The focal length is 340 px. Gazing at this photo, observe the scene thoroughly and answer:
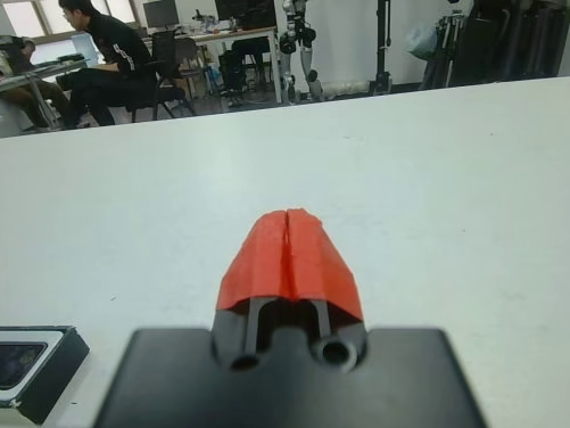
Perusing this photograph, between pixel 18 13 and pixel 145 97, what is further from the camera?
pixel 18 13

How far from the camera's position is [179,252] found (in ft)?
0.867

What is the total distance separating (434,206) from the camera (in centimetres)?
27.5

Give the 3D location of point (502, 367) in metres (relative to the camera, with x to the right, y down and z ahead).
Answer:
(0.099, 0.069, 0.147)

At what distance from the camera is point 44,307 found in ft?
0.741

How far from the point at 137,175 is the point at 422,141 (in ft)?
1.138

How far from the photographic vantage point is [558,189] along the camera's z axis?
0.902 ft

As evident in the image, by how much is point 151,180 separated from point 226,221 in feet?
0.520

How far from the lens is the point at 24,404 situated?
14.6cm

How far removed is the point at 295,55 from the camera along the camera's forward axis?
2.892 meters

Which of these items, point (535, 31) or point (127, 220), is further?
point (535, 31)

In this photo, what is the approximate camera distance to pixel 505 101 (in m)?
0.503

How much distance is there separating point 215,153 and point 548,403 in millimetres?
423

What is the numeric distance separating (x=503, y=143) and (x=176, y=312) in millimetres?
368

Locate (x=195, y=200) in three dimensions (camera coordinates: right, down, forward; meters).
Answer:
(-0.090, -0.013, 0.342)

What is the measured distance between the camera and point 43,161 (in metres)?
0.541

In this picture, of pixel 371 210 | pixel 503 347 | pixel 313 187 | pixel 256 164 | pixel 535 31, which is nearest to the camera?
pixel 503 347

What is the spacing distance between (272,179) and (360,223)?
0.129 meters

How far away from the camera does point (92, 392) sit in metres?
0.162

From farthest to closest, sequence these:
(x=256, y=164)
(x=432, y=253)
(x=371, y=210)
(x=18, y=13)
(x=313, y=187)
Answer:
(x=18, y=13), (x=256, y=164), (x=313, y=187), (x=371, y=210), (x=432, y=253)

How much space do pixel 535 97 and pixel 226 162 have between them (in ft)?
1.469

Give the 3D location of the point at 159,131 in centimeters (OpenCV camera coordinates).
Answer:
(-21.9, -14.3, 61.3)

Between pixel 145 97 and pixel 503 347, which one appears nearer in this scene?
pixel 503 347
